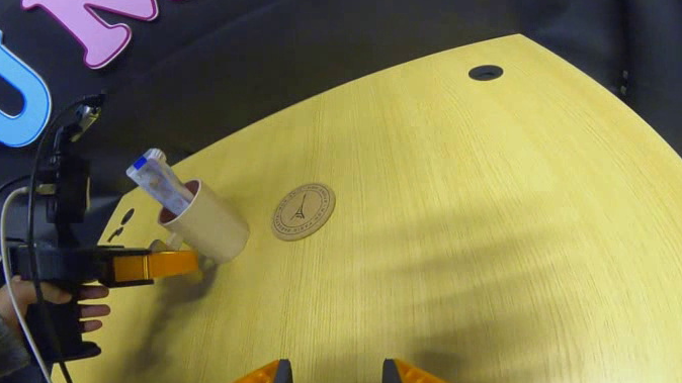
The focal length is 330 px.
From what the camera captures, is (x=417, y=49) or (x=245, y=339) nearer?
(x=245, y=339)

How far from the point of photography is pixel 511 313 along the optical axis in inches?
8.22

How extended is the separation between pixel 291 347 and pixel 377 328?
8.9 cm

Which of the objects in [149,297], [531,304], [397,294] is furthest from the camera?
[149,297]

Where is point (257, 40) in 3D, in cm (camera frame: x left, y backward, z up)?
(14.1, -49.9, 30.3)

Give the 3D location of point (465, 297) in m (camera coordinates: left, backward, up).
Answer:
(-0.103, -0.238, -0.096)

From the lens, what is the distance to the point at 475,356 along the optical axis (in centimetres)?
19.8

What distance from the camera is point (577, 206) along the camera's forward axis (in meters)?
0.240

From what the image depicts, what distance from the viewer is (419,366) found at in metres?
0.212

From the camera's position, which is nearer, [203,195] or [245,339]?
[245,339]

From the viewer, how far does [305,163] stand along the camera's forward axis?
480 millimetres

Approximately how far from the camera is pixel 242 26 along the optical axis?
1.536ft

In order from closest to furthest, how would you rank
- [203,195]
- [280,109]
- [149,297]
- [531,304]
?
[531,304]
[203,195]
[149,297]
[280,109]

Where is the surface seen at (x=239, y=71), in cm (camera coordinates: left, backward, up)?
(18.5, -54.7, 25.9)

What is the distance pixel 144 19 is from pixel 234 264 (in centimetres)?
48.2

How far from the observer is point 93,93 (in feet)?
1.597

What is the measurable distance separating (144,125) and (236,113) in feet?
0.697

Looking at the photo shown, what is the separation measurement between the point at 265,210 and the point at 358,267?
0.628 ft

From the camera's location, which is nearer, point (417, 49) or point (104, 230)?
point (417, 49)

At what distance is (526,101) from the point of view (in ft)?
1.186

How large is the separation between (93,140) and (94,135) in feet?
0.062

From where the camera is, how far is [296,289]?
32.3 cm

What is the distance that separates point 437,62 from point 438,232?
1.287 feet
